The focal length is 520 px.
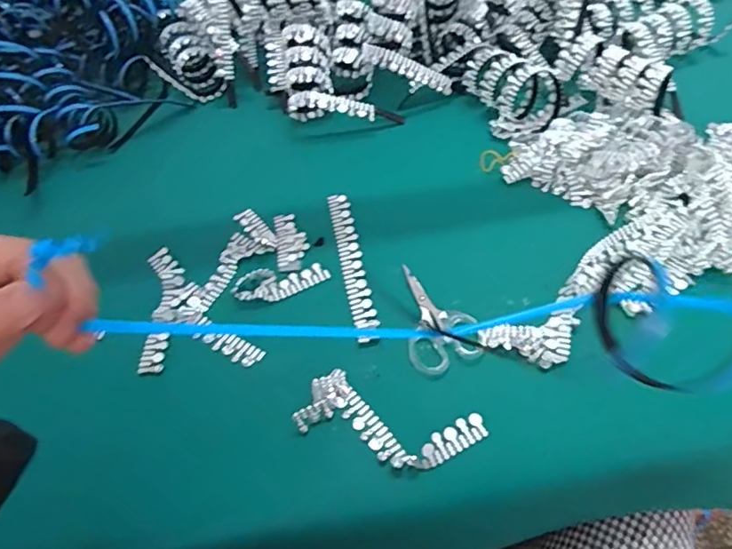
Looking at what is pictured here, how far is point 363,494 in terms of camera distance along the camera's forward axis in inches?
15.65

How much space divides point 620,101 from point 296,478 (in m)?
0.532

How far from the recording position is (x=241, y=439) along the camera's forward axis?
0.435 meters

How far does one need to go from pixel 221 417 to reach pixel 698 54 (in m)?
0.726

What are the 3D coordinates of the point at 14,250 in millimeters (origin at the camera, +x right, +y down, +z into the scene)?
(-154, -10, 234)

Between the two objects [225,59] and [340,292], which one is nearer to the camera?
[340,292]

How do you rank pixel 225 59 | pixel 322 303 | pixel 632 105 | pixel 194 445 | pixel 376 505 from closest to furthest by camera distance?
1. pixel 376 505
2. pixel 194 445
3. pixel 322 303
4. pixel 632 105
5. pixel 225 59

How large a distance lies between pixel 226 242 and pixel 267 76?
0.264 meters

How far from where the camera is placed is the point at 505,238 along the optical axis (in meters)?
0.530

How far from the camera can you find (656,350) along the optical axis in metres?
0.426

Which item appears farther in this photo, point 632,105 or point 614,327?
point 632,105

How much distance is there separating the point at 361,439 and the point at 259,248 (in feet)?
0.743

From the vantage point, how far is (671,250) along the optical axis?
48.1cm

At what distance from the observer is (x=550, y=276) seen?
0.495m

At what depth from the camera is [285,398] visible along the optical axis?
17.53 inches

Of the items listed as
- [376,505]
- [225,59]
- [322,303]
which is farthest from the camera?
[225,59]

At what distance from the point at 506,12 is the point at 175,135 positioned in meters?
0.458

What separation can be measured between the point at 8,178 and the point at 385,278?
0.505 meters

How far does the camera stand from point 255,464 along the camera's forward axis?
0.424 metres

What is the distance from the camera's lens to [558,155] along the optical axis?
555mm

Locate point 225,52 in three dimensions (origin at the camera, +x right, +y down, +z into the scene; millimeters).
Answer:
(-179, -283, 670)

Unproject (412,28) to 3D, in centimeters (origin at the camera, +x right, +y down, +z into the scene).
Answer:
(5.7, -29.6, 62.2)

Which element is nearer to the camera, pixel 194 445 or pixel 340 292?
pixel 194 445
